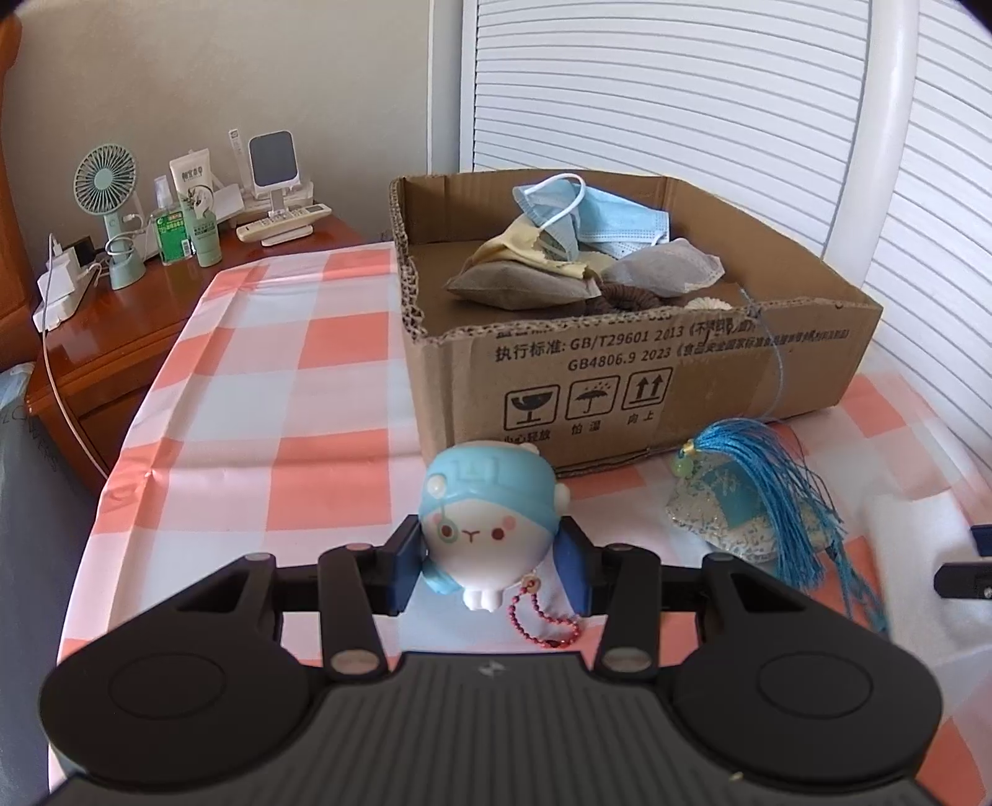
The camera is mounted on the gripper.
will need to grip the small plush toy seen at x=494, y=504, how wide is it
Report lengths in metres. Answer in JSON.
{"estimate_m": 0.041}
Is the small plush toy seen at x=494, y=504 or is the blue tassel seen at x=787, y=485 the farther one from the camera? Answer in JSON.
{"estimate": "blue tassel"}
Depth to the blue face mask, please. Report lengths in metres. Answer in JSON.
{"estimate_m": 0.344}
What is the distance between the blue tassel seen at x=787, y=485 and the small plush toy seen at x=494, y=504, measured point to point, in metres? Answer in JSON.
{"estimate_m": 0.120}
